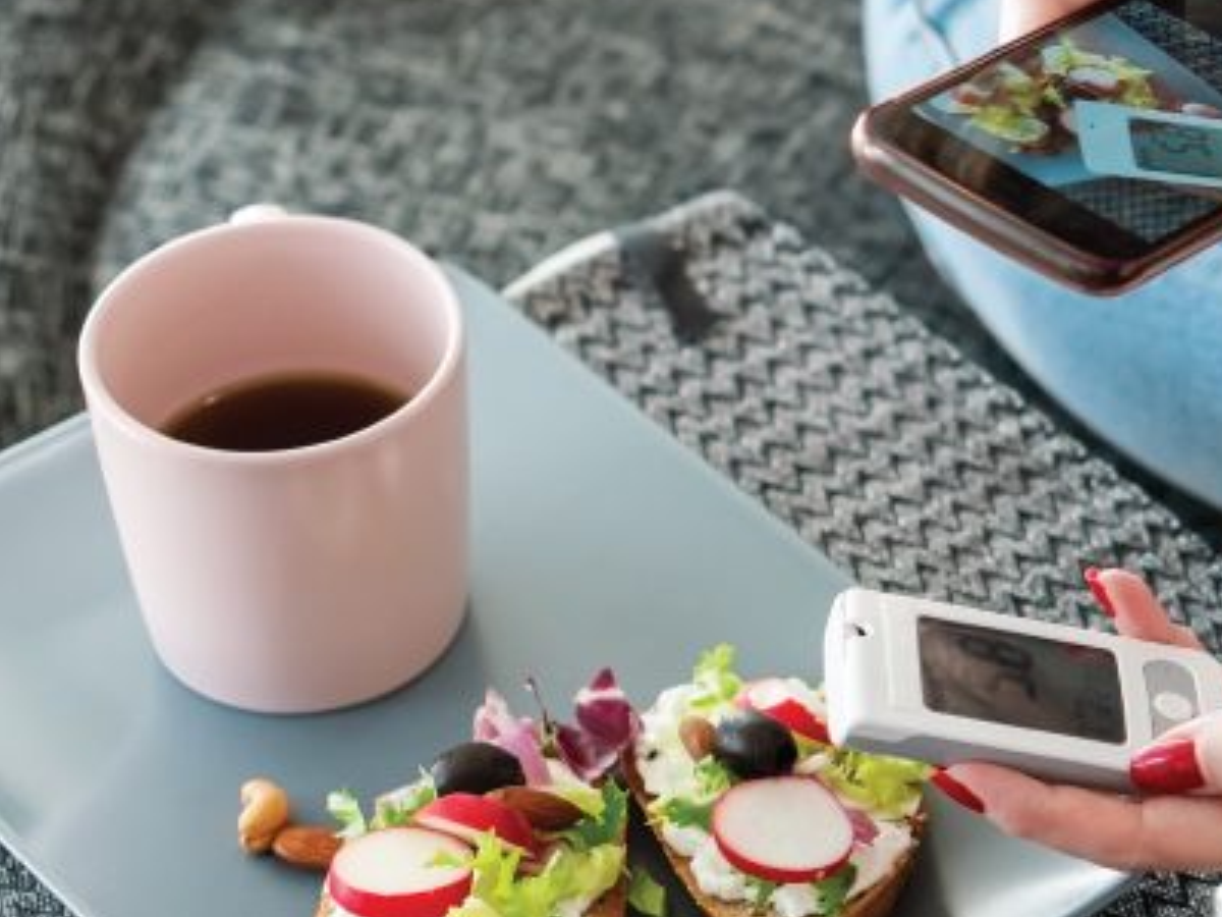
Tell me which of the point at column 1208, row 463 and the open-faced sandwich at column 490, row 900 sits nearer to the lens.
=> The open-faced sandwich at column 490, row 900
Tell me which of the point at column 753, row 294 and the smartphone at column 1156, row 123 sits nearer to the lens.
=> The smartphone at column 1156, row 123
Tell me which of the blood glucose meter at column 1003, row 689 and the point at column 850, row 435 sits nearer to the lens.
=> The blood glucose meter at column 1003, row 689
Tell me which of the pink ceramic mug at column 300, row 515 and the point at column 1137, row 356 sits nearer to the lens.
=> The pink ceramic mug at column 300, row 515
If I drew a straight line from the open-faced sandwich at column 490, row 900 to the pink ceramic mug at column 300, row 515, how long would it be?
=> Roughly 3.5 inches
